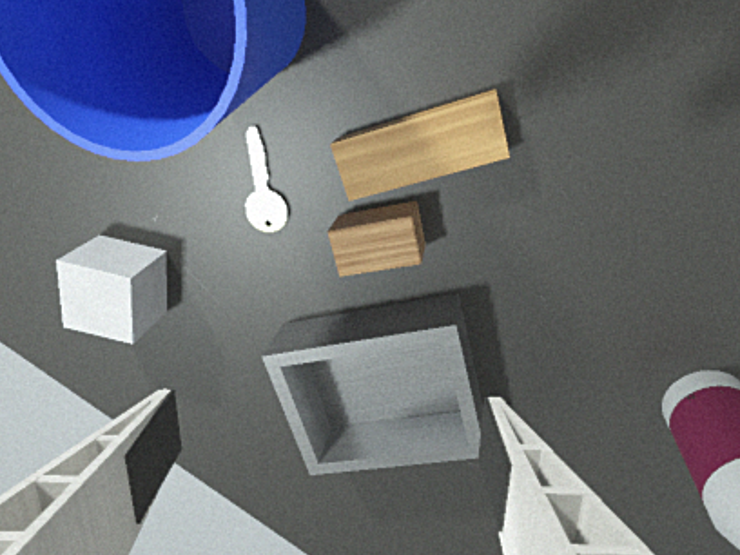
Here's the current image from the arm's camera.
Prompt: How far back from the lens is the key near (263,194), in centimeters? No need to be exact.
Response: Roughly 31 centimeters from the viewpoint.

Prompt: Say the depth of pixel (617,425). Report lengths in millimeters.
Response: The depth is 330 millimeters.

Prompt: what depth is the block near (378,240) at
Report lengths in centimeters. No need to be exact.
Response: I'd say 28 centimeters.

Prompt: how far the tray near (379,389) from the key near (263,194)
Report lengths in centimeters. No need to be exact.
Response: They're about 13 centimeters apart.

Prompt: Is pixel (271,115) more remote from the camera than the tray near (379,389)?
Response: no

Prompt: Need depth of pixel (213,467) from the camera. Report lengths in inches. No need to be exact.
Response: 16 inches, roughly.

